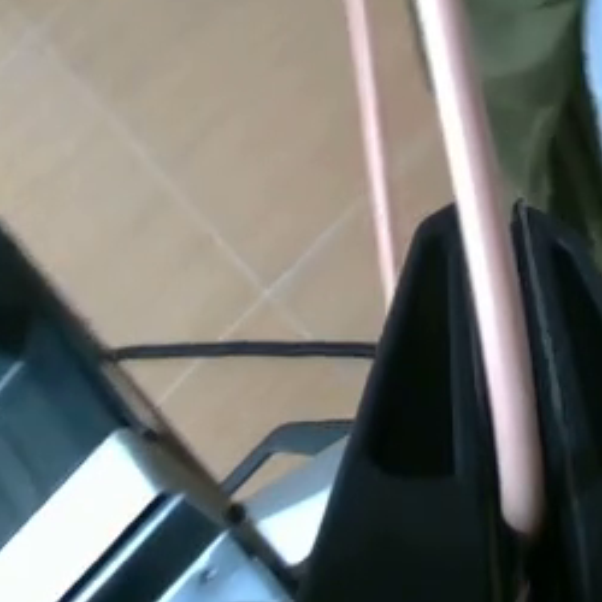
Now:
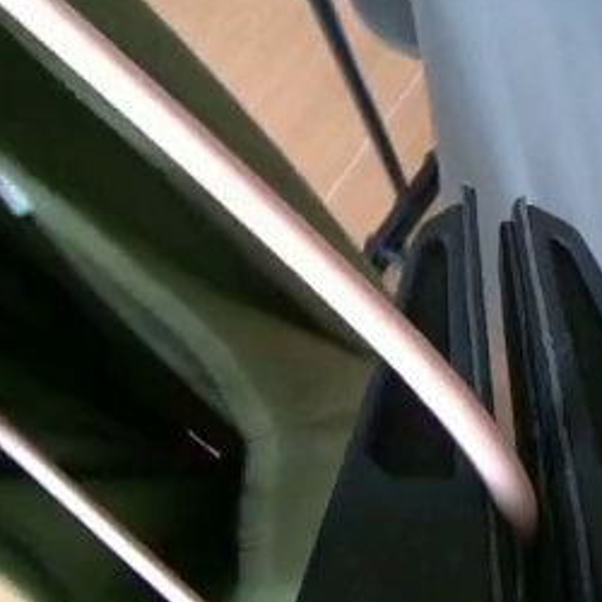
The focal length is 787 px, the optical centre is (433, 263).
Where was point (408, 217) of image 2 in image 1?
hidden
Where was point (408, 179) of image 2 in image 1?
hidden
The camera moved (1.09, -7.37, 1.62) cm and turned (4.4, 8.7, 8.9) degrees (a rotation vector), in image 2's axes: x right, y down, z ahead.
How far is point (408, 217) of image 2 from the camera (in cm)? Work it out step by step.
Match in image 1: hidden, so can't triangulate
Depth ≈ 119.1 cm
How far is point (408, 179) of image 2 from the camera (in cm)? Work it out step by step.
Match in image 1: hidden, so can't triangulate
Depth ≈ 123.6 cm
